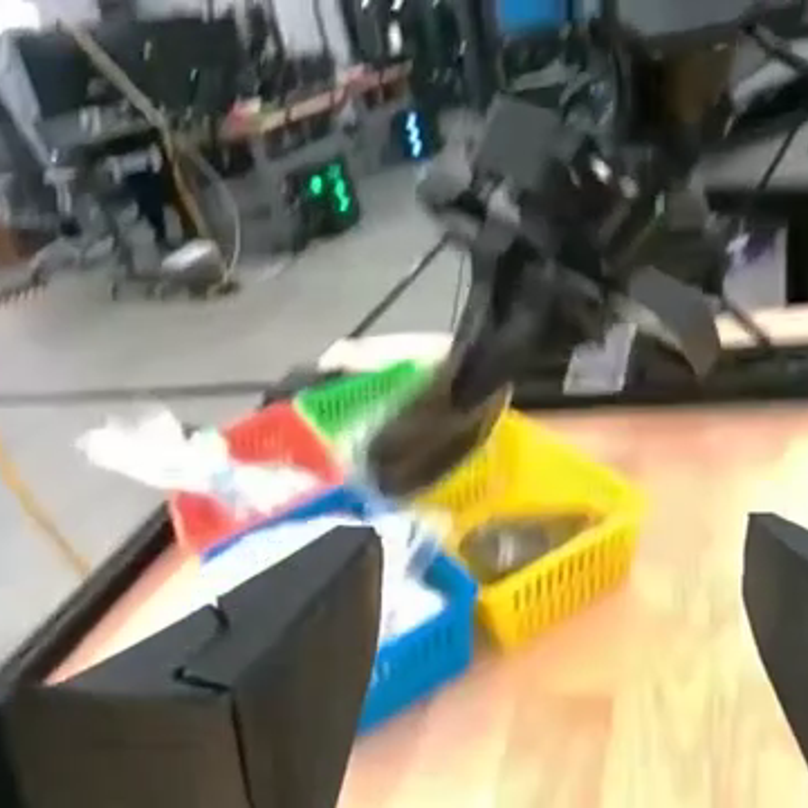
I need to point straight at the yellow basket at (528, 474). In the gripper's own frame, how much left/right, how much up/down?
Right: 13 millimetres / down: 157 millimetres
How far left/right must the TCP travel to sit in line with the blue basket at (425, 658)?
Left: 45 millimetres
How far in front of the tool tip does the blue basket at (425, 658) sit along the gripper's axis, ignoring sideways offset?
206 millimetres
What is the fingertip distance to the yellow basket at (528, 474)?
393 millimetres
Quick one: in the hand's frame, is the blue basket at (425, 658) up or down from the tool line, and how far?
Down: 188 millimetres
